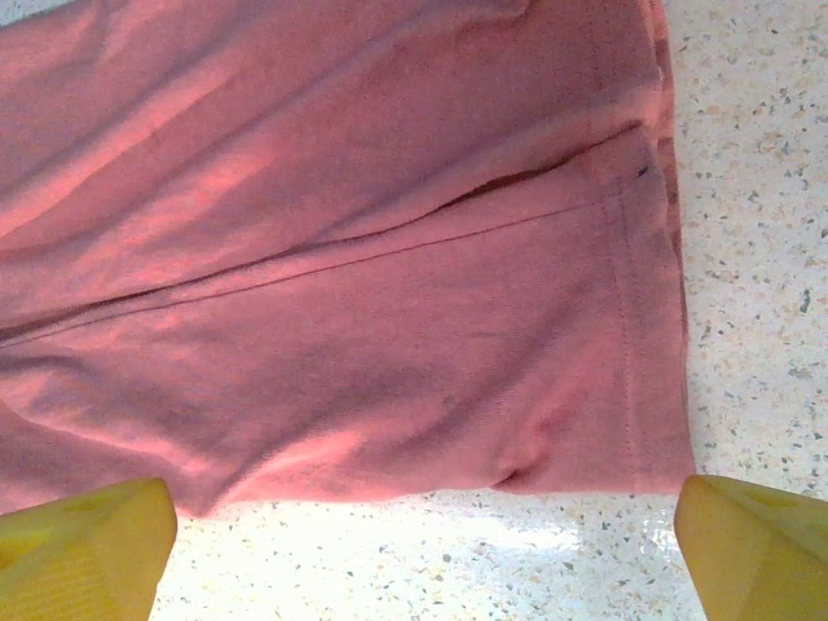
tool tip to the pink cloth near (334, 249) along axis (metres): 0.135
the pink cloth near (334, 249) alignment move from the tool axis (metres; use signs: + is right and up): (-0.036, 0.003)
